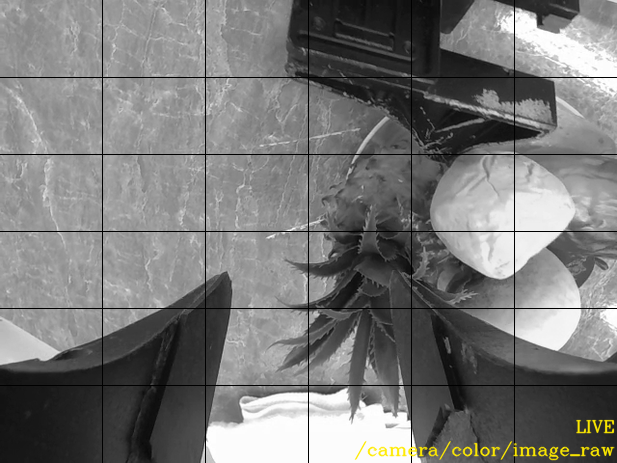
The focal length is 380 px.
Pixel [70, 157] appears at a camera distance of 40.4 centimeters.
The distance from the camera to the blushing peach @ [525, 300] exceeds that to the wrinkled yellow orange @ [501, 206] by 4.0 centimeters.
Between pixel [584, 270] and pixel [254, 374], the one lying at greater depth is pixel [254, 374].
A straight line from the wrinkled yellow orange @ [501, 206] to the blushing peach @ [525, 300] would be 7.1 centimeters long.
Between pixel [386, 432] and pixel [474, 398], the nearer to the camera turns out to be pixel [474, 398].
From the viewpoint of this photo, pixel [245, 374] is 46.9 centimeters away.
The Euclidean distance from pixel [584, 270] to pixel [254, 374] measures 36.5 centimeters.
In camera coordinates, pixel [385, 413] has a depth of 43.2 centimeters.
